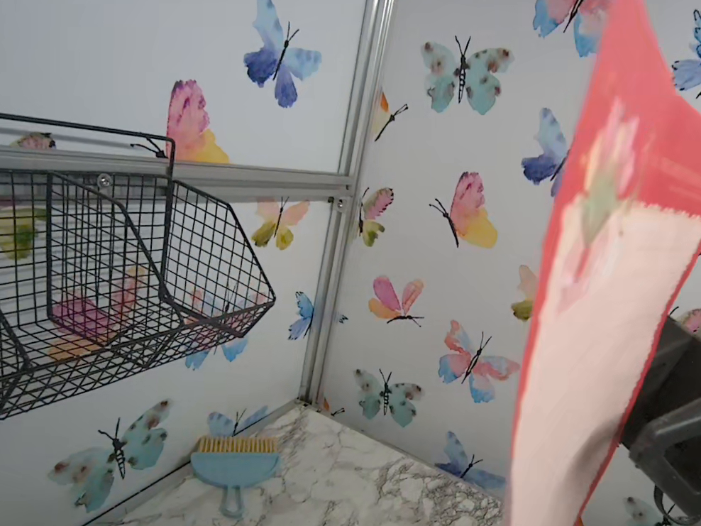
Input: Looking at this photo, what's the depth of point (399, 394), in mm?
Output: 918 mm.
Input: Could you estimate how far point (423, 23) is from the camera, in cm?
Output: 79.1 cm.
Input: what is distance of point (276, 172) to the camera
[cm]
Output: 72.9 cm.
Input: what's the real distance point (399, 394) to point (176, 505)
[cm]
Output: 40.2 cm.
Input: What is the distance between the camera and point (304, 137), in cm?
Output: 77.1 cm.
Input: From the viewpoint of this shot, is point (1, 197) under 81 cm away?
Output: Yes.
